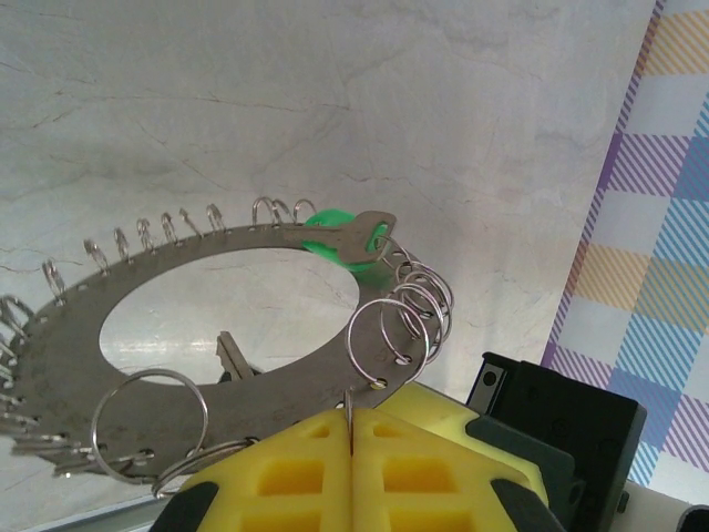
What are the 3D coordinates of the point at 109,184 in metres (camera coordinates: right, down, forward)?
(-0.122, -0.042, 0.221)

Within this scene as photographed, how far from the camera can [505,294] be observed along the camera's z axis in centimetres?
53.1

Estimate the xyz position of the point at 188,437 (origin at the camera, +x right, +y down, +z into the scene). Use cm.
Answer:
(-3.7, 4.0, 10.1)

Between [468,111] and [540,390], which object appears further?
[468,111]

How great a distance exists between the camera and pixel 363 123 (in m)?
0.317

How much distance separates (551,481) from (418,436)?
0.061 metres

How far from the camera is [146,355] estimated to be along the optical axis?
25.8 cm

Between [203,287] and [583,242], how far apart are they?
25.36 inches

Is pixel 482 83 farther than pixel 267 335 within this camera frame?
Yes

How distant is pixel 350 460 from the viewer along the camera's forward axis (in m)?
0.068

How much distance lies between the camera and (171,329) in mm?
263

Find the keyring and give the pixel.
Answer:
[278, 382]

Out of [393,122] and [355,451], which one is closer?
[355,451]

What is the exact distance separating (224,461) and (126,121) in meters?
0.205

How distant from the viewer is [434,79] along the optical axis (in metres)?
0.352

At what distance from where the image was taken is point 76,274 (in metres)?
0.222

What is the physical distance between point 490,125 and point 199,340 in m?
0.327

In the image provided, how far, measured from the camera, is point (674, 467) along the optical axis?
0.596 meters
